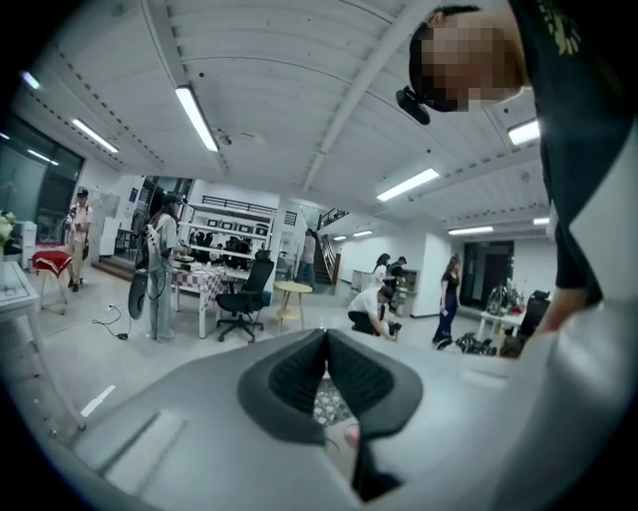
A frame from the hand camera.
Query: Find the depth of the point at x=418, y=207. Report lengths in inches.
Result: 131.5 in.
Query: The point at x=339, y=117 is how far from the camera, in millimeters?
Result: 1304 mm.
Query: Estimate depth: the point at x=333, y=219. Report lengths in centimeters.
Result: 504.9 cm.
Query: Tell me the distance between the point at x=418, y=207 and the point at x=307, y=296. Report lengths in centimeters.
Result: 365.2 cm.
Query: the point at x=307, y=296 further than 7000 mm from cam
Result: Nope.
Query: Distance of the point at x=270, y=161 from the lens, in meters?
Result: 2.567 m.
